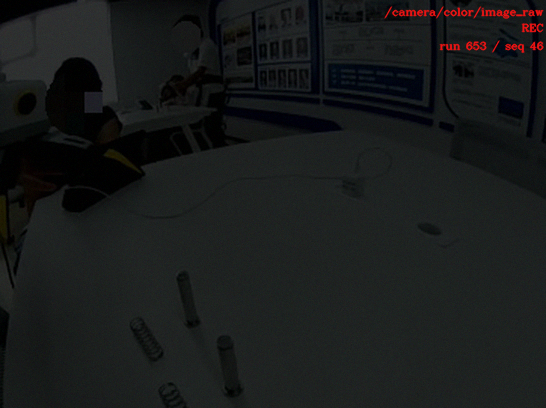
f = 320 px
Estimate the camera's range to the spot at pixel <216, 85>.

2720 mm.

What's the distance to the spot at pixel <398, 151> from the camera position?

968 mm.

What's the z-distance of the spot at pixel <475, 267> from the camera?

368 mm.

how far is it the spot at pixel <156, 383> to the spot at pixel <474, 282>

378 mm.

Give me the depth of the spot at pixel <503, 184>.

748 mm.

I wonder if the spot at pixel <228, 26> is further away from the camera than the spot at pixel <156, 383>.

Yep.

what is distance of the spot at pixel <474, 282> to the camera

337 mm.

